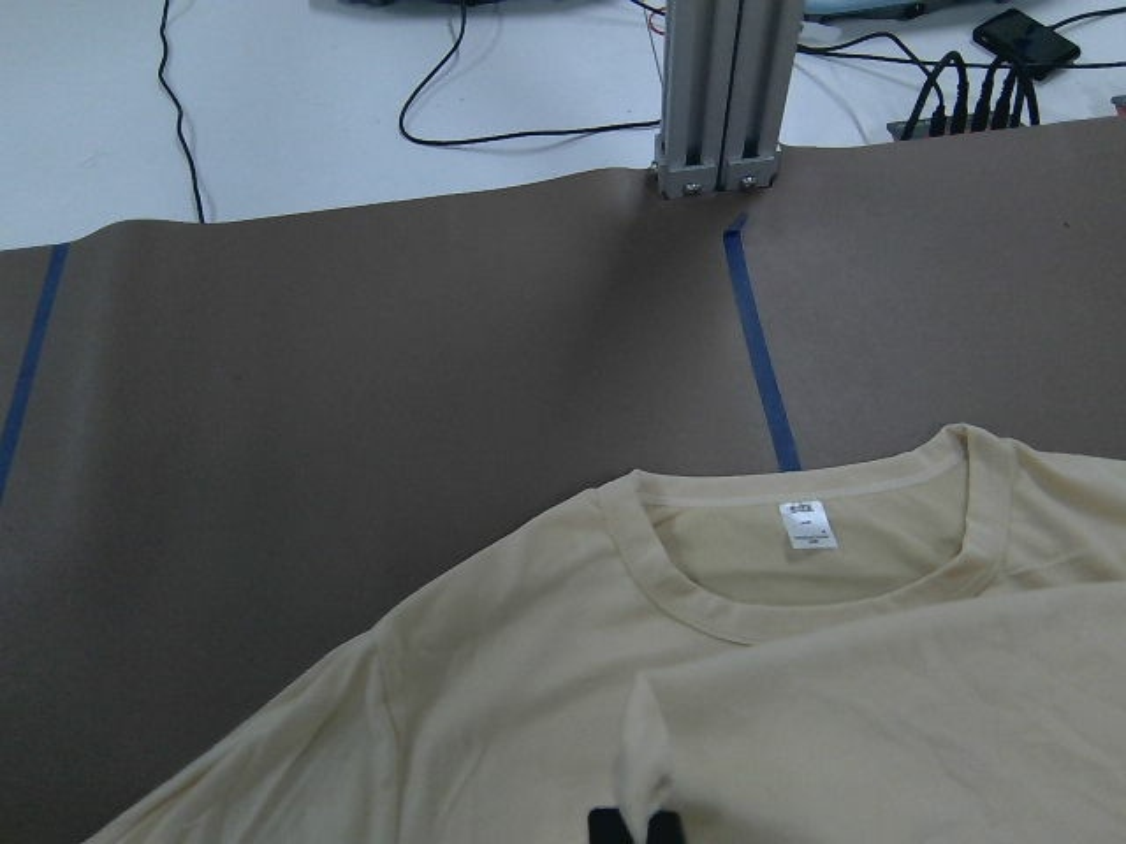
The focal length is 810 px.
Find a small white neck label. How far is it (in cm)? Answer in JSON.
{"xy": [803, 517], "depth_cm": 37.7}
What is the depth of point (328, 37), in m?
0.756
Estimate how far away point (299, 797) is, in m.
0.332
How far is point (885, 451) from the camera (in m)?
0.391
